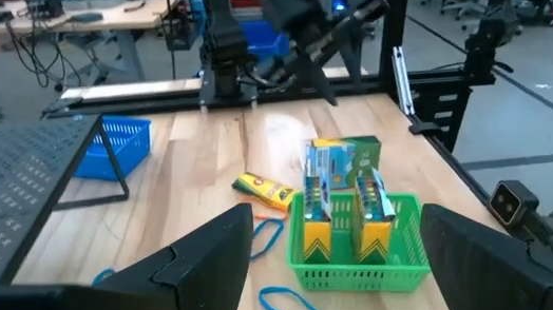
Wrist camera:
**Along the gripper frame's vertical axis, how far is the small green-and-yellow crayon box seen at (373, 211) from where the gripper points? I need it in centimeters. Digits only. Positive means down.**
10.4

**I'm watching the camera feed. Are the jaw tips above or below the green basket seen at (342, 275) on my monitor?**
above

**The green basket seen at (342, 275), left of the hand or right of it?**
right

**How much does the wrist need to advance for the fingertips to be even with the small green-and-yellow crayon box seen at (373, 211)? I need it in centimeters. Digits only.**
20.2

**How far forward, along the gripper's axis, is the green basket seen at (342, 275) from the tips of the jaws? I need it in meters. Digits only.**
0.195

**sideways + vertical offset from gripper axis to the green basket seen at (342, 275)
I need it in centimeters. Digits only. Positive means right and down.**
(2.4, 17.5)

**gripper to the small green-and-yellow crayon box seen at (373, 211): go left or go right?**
right

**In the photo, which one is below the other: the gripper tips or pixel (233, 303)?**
pixel (233, 303)

